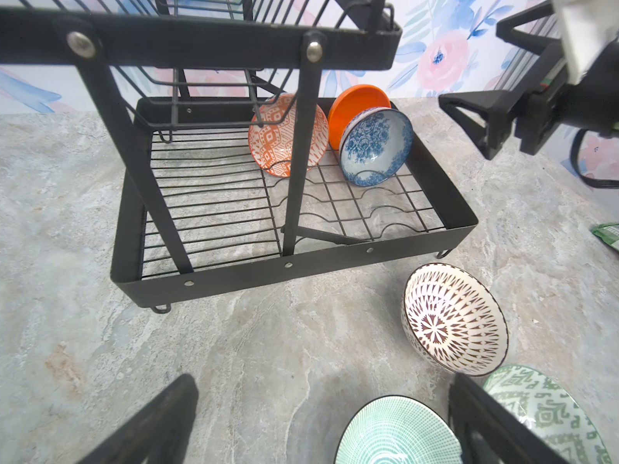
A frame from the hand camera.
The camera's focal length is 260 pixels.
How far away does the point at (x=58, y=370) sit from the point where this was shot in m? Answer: about 0.250 metres
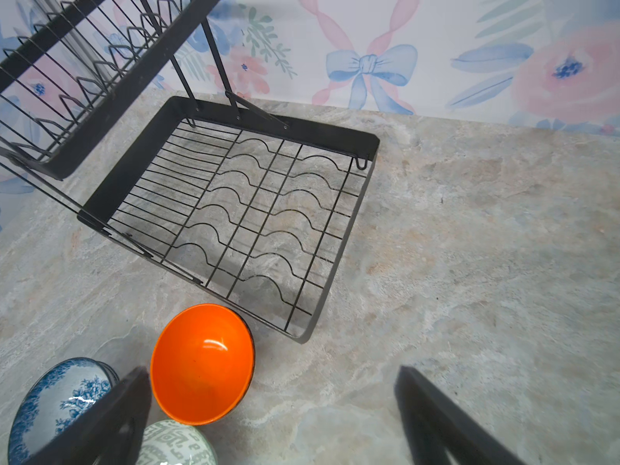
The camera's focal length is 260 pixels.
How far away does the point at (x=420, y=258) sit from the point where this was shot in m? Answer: about 0.378 metres
